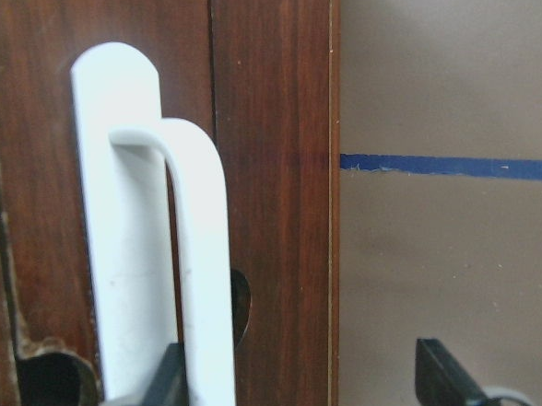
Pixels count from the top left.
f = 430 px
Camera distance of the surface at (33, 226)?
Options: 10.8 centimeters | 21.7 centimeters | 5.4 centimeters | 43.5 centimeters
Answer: 10.8 centimeters
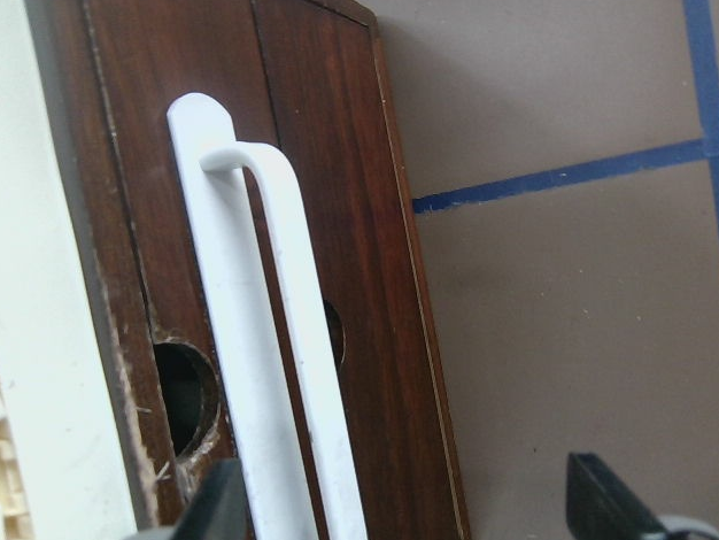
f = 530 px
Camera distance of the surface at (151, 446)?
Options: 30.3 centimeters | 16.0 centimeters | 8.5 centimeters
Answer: 16.0 centimeters
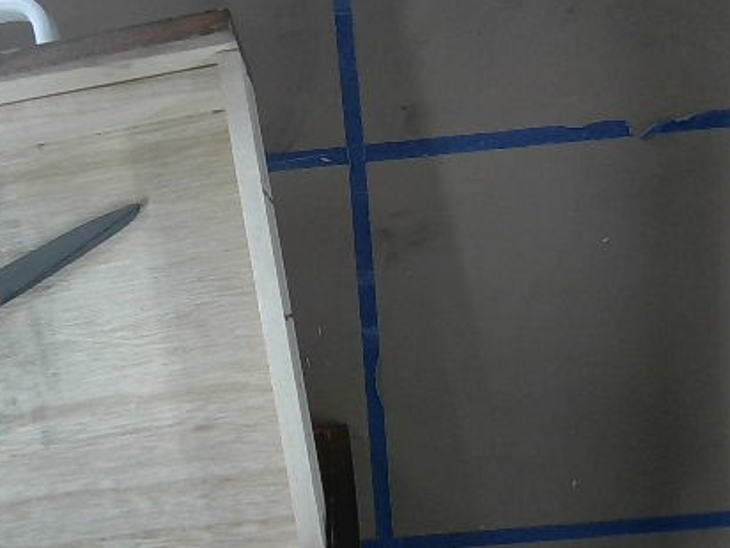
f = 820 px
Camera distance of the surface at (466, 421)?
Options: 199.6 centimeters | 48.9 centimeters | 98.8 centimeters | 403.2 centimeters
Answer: 48.9 centimeters
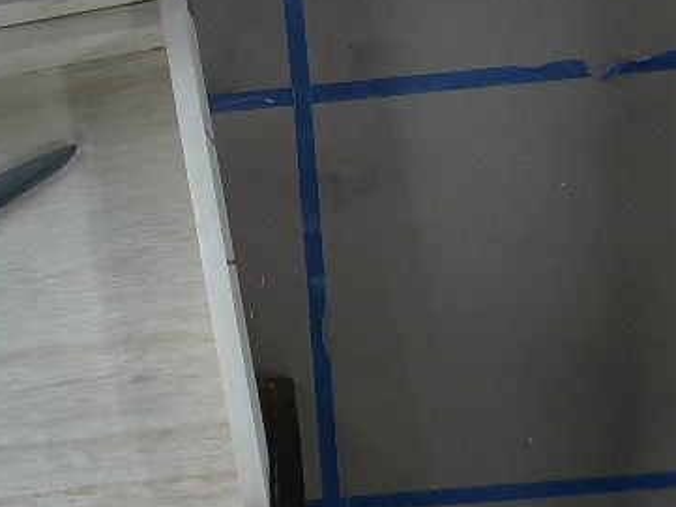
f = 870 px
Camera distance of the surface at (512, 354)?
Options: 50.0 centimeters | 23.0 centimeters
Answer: 50.0 centimeters
